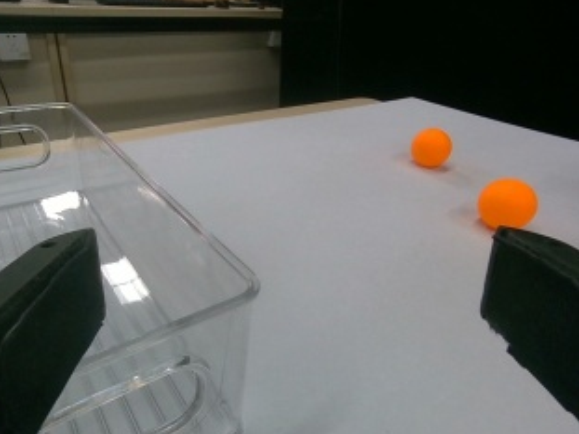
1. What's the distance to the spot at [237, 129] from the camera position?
Approx. 19.5 inches.
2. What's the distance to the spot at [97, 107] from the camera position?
Approx. 56.5 inches.
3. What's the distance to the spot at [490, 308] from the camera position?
Approx. 3.4 inches.
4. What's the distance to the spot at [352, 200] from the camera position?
Approx. 14.0 inches.
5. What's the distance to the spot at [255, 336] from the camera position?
Approx. 8.1 inches.
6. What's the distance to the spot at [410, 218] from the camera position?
Approx. 13.3 inches.
